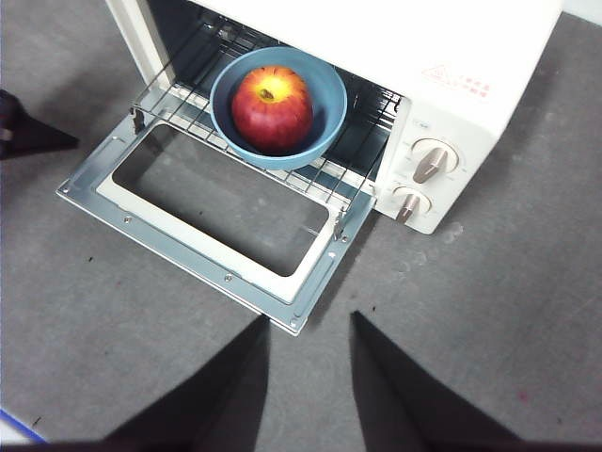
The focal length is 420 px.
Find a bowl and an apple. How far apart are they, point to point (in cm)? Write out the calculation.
Bowl: pixel (324, 132), depth ≈ 38.9 cm
Apple: pixel (273, 108), depth ≈ 36.2 cm
Offset across the image ≈ 4.7 cm
Depth offset = 38.9 - 36.2 = 2.7 cm
Distance = √(offset across the image² + depth offset²) = √(4.7² + 2.7²) = 5.4 cm
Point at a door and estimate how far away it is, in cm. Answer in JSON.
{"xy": [310, 273], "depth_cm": 40.9}
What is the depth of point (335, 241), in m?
0.426
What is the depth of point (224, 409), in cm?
7.7
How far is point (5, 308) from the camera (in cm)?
42.5
